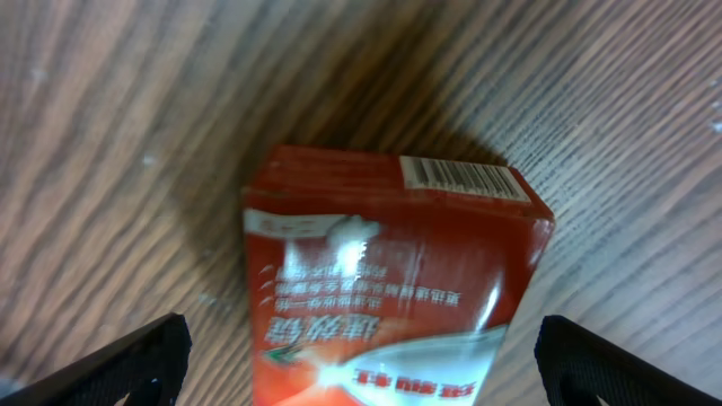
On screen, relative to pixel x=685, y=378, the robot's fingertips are higher.
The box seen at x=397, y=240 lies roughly 0.030 m from the fingertips.
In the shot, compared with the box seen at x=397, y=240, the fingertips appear lower.
